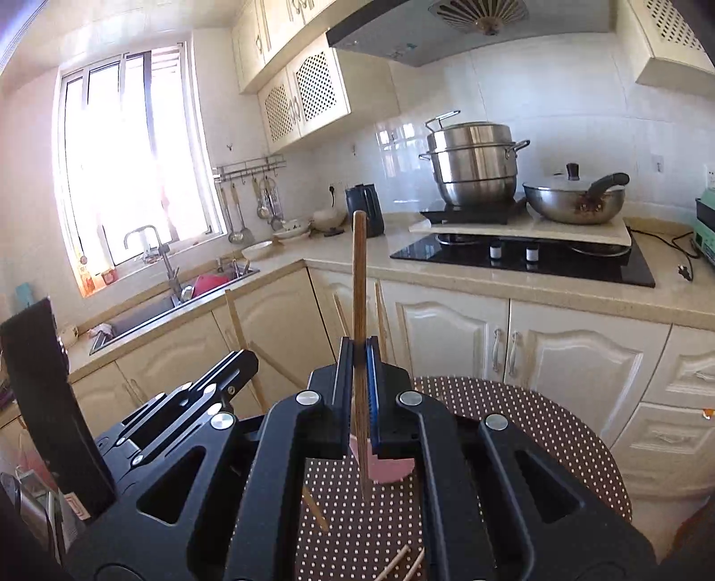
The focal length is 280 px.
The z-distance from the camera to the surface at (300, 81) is 108 cm.
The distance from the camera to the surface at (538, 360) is 53 cm.
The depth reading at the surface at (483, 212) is 70 cm.
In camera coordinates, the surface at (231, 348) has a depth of 94 cm.
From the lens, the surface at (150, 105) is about 102 cm away.
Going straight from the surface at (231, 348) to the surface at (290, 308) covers 30 cm.
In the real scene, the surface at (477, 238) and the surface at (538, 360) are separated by 41 cm, point to point.
